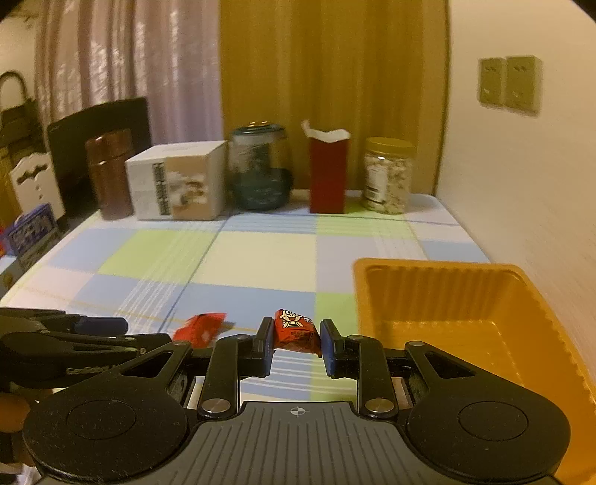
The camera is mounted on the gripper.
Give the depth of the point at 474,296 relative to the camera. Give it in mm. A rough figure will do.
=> 270 mm
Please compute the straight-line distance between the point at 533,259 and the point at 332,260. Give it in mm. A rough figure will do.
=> 296 mm
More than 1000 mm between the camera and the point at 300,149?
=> no
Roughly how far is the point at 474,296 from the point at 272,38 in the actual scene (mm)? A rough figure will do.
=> 594 mm
